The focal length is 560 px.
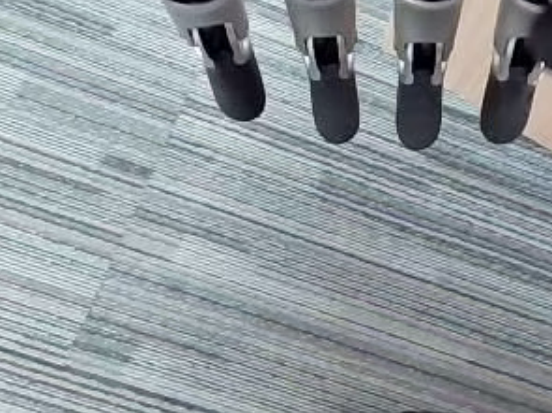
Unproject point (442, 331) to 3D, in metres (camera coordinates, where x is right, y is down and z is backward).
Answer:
(0.165, 0.125, -0.537)

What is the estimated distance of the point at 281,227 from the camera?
57.7 cm

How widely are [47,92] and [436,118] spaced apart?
20.78 inches

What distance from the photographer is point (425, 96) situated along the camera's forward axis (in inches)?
6.66

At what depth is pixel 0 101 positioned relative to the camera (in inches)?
24.62

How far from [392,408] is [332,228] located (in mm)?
186

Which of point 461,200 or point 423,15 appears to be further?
point 461,200

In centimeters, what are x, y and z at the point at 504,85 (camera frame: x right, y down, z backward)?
(5.8, -3.2, -13.8)

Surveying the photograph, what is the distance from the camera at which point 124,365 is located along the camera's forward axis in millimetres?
551

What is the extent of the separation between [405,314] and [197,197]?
236 millimetres

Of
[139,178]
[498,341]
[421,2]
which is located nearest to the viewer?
[421,2]

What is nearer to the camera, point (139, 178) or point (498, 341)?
point (498, 341)

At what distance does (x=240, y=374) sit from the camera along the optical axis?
541 millimetres

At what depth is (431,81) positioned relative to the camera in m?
0.165

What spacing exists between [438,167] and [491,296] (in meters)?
0.147

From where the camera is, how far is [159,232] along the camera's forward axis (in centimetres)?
58.3

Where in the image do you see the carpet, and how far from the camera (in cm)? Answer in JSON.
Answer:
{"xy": [15, 146], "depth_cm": 61.3}

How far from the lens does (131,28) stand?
0.640m
